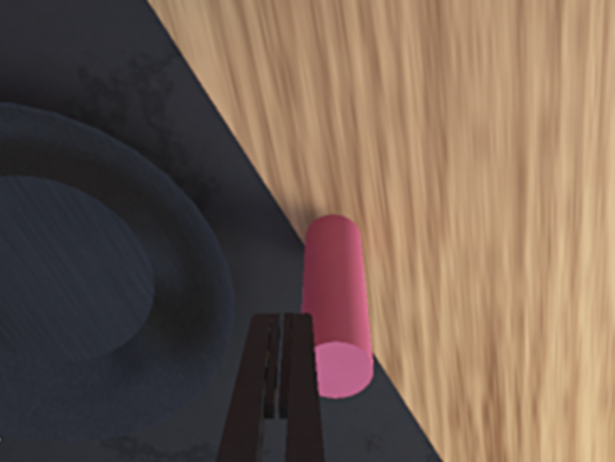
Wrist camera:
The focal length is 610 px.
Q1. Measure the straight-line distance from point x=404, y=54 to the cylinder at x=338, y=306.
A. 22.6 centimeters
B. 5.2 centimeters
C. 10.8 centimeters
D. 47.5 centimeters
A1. C

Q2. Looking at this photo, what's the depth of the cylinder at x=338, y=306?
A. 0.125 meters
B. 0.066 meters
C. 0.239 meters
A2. C

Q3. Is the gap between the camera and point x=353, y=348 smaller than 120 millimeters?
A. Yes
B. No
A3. B

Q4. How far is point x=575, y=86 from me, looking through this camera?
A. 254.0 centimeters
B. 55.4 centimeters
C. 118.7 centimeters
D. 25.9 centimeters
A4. D

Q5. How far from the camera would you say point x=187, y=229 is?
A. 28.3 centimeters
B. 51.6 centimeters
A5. A

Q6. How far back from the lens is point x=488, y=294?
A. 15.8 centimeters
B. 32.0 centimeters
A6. B

